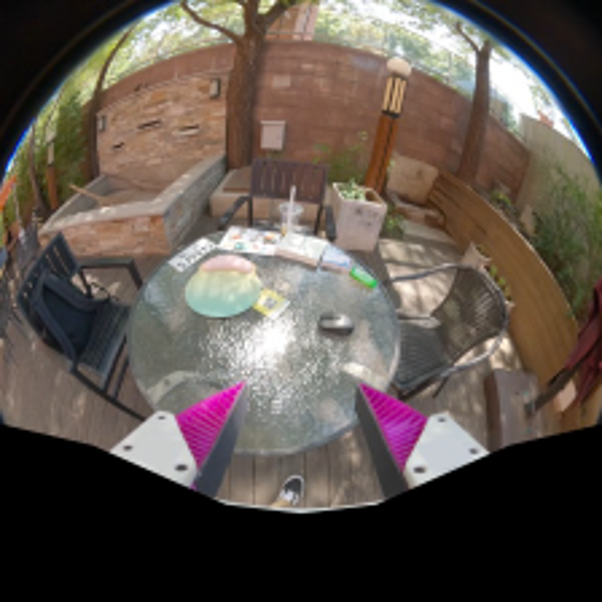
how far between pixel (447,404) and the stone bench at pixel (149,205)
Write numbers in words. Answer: two hundred seventy-two centimetres
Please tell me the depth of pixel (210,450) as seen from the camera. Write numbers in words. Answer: eight centimetres
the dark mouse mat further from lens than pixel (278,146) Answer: not in frame
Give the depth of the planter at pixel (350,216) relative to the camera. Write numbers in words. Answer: one hundred ninety-one centimetres
